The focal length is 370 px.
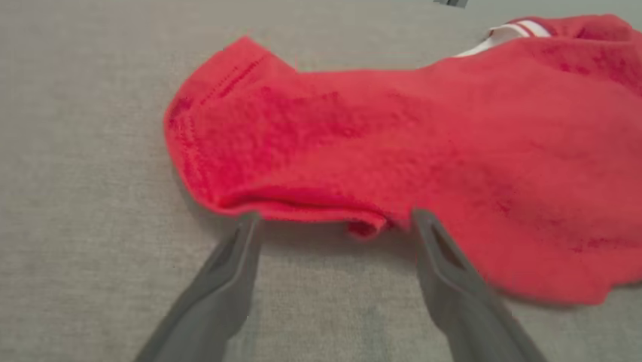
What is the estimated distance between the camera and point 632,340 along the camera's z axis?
0.526 feet

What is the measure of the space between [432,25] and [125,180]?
0.952 ft

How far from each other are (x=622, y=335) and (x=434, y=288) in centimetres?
14.5

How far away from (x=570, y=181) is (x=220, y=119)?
6.00 inches

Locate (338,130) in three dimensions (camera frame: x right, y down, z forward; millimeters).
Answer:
(7, -21, 155)

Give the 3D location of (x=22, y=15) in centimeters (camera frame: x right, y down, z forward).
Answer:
(-18.4, -10.2, 22.8)

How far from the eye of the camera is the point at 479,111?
0.17 metres

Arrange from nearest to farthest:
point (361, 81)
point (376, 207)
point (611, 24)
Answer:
point (376, 207), point (361, 81), point (611, 24)

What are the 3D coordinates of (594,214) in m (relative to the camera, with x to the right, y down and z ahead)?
(0.118, 0.015, 0.152)

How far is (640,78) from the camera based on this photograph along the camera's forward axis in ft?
0.69

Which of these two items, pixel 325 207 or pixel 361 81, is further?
pixel 361 81

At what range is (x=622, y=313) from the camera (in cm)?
16.8

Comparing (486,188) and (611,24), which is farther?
(611,24)

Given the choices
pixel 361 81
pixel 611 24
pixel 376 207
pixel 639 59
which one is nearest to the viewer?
pixel 376 207

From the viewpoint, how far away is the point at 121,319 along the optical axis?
0.13m

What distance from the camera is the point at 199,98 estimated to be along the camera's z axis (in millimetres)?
164

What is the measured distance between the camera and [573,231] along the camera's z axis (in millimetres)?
153

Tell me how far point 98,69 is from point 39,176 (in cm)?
7.4

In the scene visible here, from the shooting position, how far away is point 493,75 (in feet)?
0.61

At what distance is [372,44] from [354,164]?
16.5 cm

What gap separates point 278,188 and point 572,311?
0.475ft

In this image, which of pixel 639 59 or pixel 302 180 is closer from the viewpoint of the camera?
pixel 302 180

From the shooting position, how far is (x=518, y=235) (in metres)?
0.15
